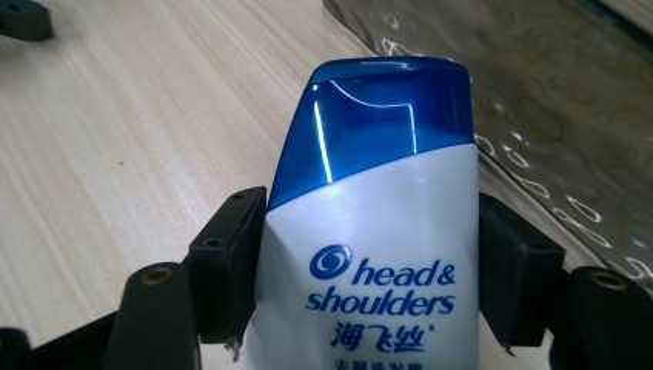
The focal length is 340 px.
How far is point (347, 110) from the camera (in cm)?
7.7
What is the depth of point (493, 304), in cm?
7.9
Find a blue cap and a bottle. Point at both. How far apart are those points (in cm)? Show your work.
Blue cap: pixel (384, 108), depth ~ 7.6 cm
Bottle: pixel (368, 270), depth ~ 7.6 cm
Offset across the image ~ 3.7 cm
Depth offset = 7.6 - 7.6 = 0.0 cm
Total distance = sqrt(offset across the image**2 + depth offset**2) = sqrt(3.7**2 + 0.0**2) = 3.7 cm
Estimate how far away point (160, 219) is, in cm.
14.9
